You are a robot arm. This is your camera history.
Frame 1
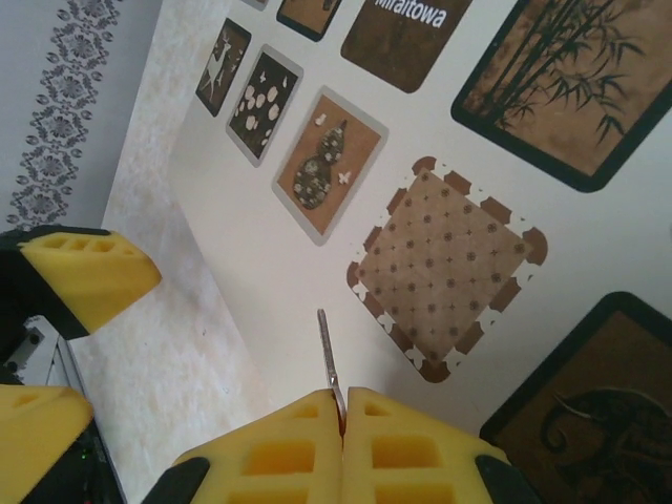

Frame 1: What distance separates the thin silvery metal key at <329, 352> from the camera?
Close to 106 millimeters.
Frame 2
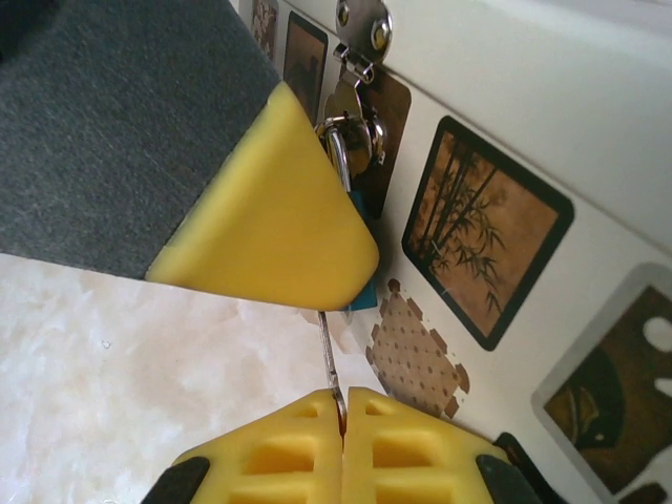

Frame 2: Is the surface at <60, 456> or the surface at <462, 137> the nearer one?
Should be the surface at <462, 137>.
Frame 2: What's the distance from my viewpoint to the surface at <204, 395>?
The surface at <204, 395> sits about 196 millimeters away.
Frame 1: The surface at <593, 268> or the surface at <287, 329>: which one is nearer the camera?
the surface at <593, 268>
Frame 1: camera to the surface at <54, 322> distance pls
About 220 millimeters from the camera.
